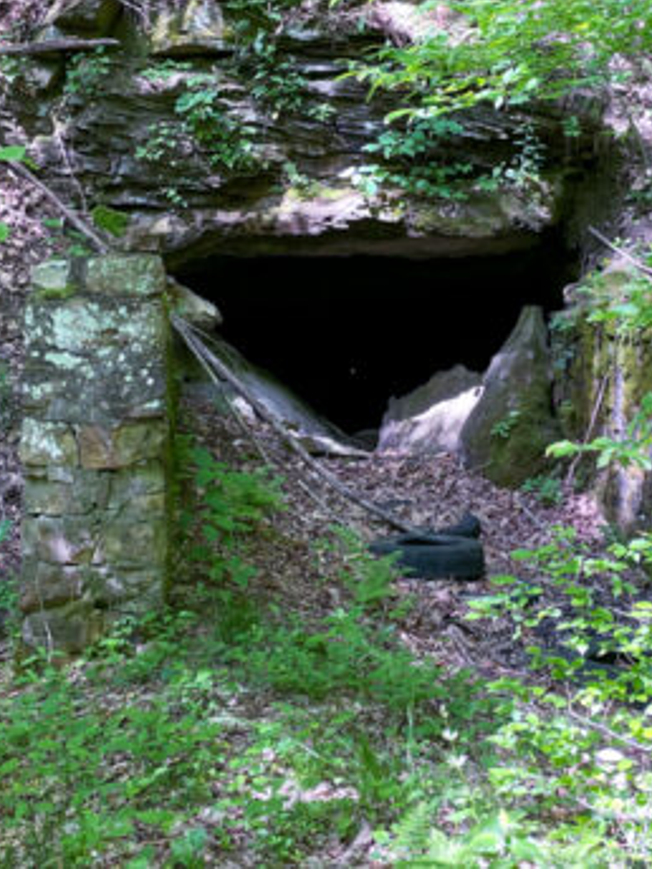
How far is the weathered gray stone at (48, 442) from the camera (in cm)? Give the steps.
Edges: (19, 444), (77, 445)
Actual size ≈ 28.6 cm
Size in the image = √((77 - 19)² + (445 - 444)²) = 58 px
Focal length ≈ 880 px
Distance = focal length × actual size / size in the image = 880 × 28.6 / 58 = 433.9 cm
